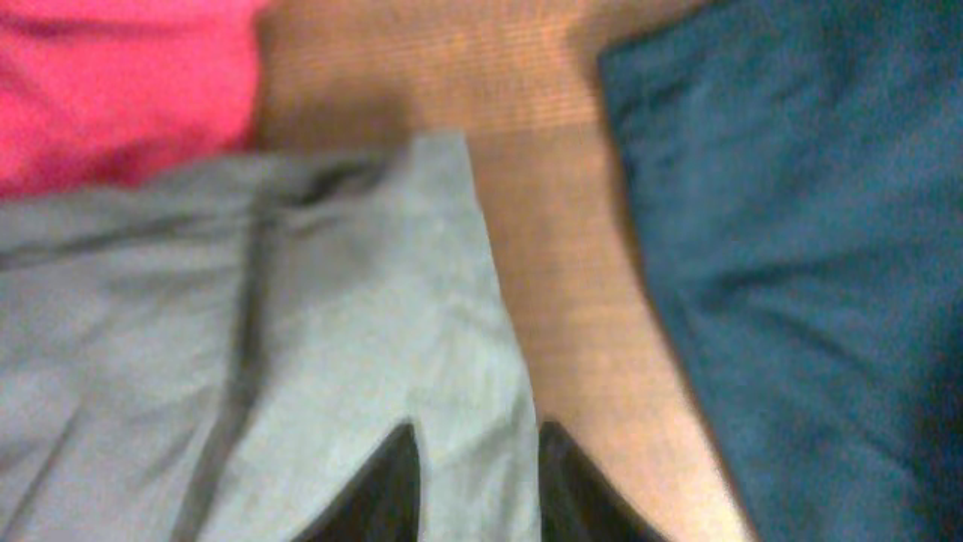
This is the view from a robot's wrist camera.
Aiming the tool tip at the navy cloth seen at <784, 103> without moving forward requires 4.2 inches to the right and 2.0 inches up.
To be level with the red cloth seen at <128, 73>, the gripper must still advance 4.3 inches.
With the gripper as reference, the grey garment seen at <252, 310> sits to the left.
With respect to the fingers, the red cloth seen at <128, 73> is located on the left.
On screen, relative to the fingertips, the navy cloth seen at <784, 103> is higher.
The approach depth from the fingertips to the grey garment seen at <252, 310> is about 2.9 inches.
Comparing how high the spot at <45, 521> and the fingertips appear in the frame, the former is lower.
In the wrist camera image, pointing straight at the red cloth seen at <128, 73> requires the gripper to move up.
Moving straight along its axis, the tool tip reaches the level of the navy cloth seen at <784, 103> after 4.3 inches.
